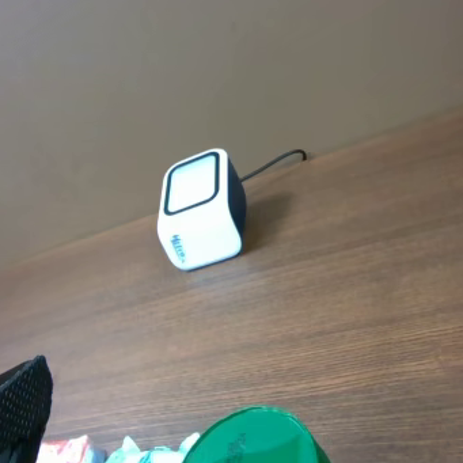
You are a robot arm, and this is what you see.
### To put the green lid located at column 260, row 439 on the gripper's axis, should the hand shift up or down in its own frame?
down

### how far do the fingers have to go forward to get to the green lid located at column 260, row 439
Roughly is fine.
6 cm

